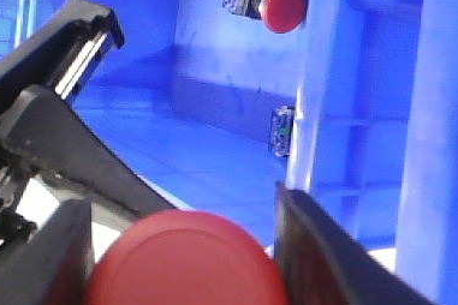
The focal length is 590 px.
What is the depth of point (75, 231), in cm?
10.0
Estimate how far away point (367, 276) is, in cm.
8.2
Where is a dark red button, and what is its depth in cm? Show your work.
Location: (185, 298)
Endpoints: (87, 294), (285, 294)
Size in pixels = 285 - 87 = 198 px
Actual size ≈ 3.3 cm
Distance = focal length × actual size / size in pixels = 590 × 3.3 / 198 = 9.8 cm
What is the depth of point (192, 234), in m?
0.10
